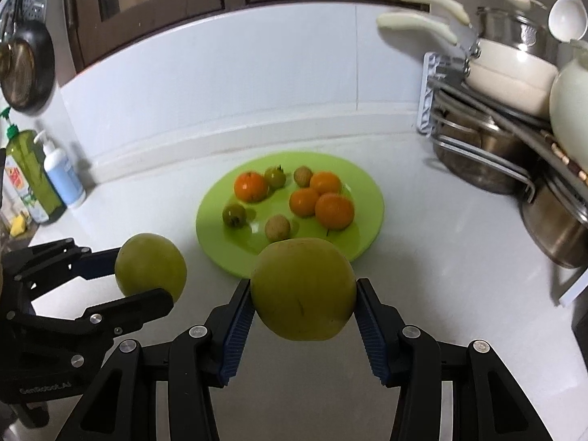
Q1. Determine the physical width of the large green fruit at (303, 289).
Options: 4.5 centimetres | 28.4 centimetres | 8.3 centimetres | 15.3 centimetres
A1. 4.5 centimetres

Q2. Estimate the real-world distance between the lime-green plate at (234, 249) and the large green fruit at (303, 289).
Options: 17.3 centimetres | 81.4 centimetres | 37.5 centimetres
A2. 17.3 centimetres

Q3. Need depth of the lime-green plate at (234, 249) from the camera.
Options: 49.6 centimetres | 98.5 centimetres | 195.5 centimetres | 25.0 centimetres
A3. 25.0 centimetres

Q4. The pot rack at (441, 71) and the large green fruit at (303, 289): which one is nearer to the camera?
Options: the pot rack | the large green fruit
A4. the large green fruit

